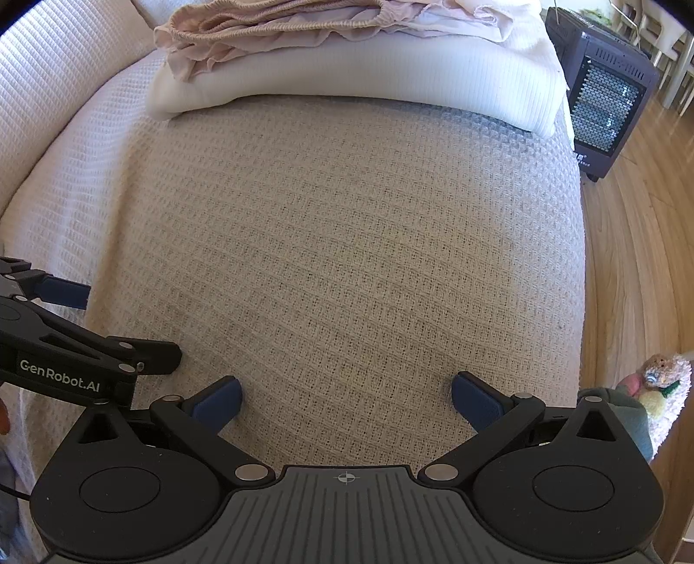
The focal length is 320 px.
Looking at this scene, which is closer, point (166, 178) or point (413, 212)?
point (413, 212)

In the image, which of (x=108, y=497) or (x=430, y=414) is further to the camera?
(x=430, y=414)

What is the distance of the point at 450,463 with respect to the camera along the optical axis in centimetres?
6.1

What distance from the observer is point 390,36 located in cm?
14.6

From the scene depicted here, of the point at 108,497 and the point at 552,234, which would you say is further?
the point at 552,234

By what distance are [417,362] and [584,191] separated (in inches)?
33.76

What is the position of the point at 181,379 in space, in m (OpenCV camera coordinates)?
(-0.104, 0.048, 0.179)

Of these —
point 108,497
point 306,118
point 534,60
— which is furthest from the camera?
point 306,118

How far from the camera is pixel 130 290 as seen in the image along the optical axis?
0.195m

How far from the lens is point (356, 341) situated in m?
0.165

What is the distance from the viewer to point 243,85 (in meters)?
0.201

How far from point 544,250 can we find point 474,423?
0.116 m

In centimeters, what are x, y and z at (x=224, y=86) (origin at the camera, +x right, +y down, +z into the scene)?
(-9.8, -17.1, 20.1)

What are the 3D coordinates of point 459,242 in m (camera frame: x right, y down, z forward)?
(0.061, -0.033, 0.170)

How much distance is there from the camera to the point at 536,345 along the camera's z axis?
0.506ft

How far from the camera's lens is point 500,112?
0.538ft

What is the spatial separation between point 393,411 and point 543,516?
0.116m

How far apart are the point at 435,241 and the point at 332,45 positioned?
0.473 ft

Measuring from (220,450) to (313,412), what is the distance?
3.83 inches

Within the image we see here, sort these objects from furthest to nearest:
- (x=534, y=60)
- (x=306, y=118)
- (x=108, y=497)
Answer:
1. (x=306, y=118)
2. (x=534, y=60)
3. (x=108, y=497)

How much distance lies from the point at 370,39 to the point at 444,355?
0.629ft

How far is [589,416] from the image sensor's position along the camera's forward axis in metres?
0.068

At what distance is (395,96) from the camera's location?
0.610 ft
